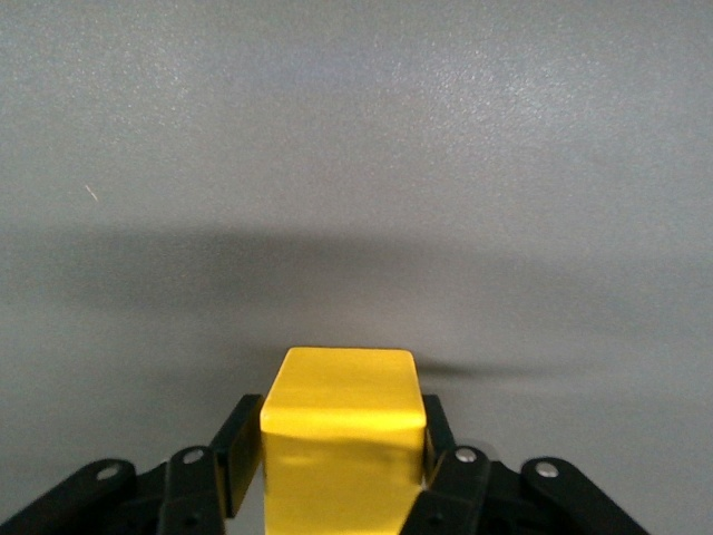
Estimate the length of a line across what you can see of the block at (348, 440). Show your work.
True span: about 4.9 cm
Endpoints: (262, 440), (426, 440)
Span in the image = 426 - 262 = 164 px
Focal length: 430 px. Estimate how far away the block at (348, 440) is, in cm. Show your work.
Depth = focal length * true span / span in the image = 430 * 4.9 / 164 = 12.8 cm
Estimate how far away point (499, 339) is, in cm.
17.4
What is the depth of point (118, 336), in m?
0.173
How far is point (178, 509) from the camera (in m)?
0.087
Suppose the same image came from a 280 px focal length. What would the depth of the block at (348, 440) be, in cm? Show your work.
Depth = focal length * true span / span in the image = 280 * 4.9 / 164 = 8.4 cm
